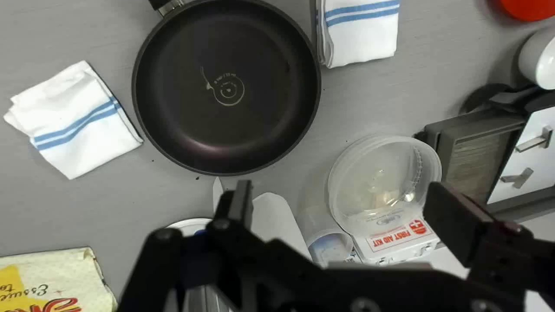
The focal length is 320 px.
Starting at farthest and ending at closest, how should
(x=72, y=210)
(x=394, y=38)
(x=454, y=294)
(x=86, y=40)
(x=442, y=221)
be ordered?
(x=72, y=210)
(x=394, y=38)
(x=86, y=40)
(x=442, y=221)
(x=454, y=294)

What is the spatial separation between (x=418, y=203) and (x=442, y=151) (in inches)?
4.97

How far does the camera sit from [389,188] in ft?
2.284

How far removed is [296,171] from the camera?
69.3 cm

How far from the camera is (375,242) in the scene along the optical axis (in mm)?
664

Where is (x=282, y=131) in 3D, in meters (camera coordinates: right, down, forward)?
(0.009, -0.047, 0.594)

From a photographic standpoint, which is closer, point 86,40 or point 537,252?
point 537,252

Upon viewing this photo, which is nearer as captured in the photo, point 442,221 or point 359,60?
point 442,221

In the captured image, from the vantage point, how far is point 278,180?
695 mm

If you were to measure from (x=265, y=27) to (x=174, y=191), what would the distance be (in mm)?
369

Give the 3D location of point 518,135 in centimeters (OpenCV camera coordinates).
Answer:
(49.9, -4.3, 65.9)

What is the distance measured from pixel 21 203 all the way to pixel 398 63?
758 mm

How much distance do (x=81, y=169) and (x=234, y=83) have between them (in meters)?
0.310

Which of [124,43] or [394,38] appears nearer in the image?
[124,43]

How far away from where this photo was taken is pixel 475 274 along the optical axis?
0.086 meters

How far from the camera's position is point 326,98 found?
2.031 ft

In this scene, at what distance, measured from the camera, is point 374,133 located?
2.248 feet

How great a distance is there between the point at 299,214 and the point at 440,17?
48.2 cm

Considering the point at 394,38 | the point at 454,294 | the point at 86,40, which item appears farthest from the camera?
the point at 394,38

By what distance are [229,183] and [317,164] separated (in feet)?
0.636

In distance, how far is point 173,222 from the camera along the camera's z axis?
692 mm

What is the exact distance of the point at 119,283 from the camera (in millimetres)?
746

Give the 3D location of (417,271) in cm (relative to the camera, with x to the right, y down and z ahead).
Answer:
(4.2, 3.5, 9.6)
